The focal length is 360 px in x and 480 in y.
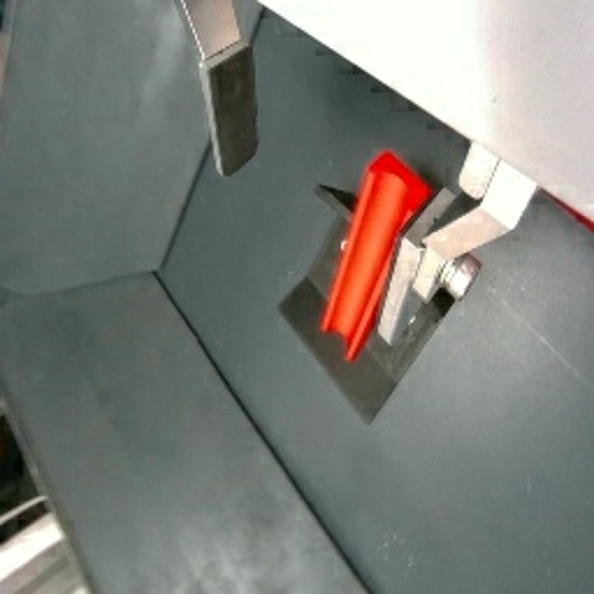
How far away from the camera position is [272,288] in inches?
15.91

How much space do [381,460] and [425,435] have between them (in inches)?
1.93

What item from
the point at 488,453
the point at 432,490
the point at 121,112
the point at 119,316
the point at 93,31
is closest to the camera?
the point at 488,453

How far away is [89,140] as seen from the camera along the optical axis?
0.406m

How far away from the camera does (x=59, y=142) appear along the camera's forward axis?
40.2cm

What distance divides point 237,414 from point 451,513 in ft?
0.775

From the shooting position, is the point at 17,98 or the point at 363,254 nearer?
the point at 363,254

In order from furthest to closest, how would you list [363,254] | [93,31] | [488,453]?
[93,31] → [488,453] → [363,254]

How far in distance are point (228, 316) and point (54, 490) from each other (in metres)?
0.240

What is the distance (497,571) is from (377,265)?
9.08 inches

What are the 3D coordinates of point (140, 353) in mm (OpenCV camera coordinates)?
(-188, 54, 454)

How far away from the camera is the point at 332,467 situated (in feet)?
1.262

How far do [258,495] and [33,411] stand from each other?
10.86 inches

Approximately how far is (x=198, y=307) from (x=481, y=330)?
32.2 cm

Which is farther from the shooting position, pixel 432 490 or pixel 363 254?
pixel 432 490

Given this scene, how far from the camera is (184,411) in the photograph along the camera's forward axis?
42.9cm

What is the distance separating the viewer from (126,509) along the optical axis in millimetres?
391

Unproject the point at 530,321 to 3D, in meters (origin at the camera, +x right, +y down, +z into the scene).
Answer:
(0.190, 0.014, 0.284)

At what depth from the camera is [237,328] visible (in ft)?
1.425

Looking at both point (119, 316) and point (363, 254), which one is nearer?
point (363, 254)

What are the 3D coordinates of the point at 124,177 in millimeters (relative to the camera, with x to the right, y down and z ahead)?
(-197, -107, 427)

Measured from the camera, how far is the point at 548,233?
27.3 cm

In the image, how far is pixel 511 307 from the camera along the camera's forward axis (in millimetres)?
290
